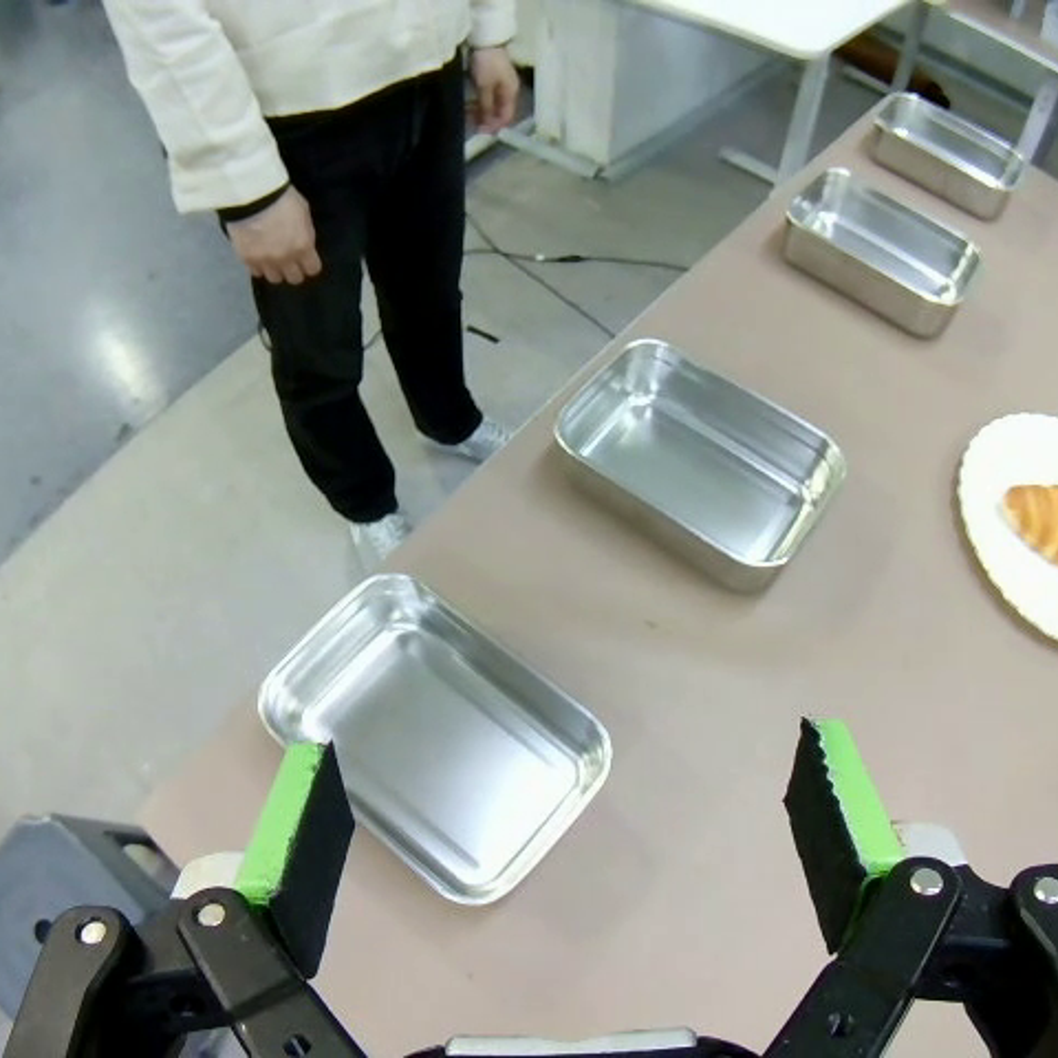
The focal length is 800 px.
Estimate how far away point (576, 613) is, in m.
0.526
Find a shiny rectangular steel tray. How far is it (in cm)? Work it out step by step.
Pixel: (472, 761)
Edge pixels: (318, 626), (557, 841)
Span in pixels = √((557 − 318)² + (841 − 626)²) = 321 px
Real span ≈ 18.7 cm
Depth = focal length × real span / span in pixels = 800 × 18.7 / 321 = 46.6 cm
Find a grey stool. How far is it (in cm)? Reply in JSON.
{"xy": [56, 865], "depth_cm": 85.4}
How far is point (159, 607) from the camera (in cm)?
156.0
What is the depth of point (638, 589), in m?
0.534
